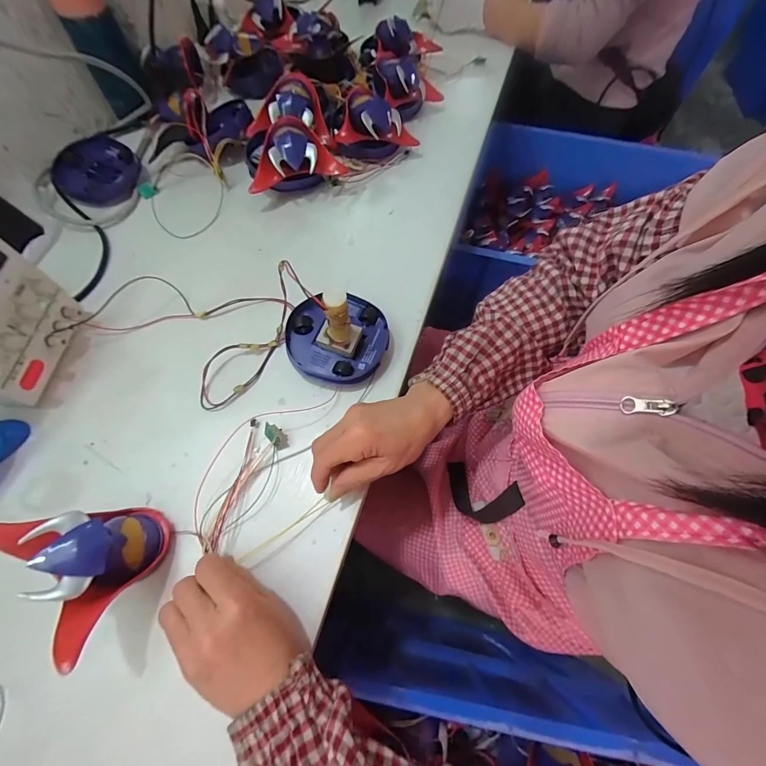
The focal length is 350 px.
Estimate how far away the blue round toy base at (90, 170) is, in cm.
50.5
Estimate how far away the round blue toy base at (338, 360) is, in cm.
38.6
